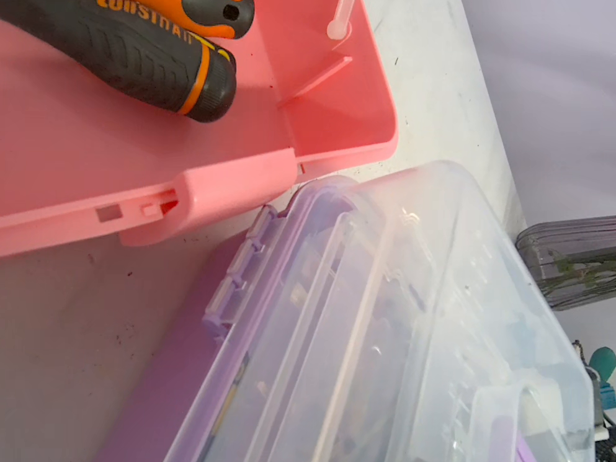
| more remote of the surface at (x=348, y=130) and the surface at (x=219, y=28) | the surface at (x=348, y=130) |
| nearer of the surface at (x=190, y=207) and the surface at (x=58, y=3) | the surface at (x=190, y=207) |
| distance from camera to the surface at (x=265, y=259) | 13.8 centimetres |
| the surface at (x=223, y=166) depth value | 13.1 centimetres |
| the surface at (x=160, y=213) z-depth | 12.1 centimetres |
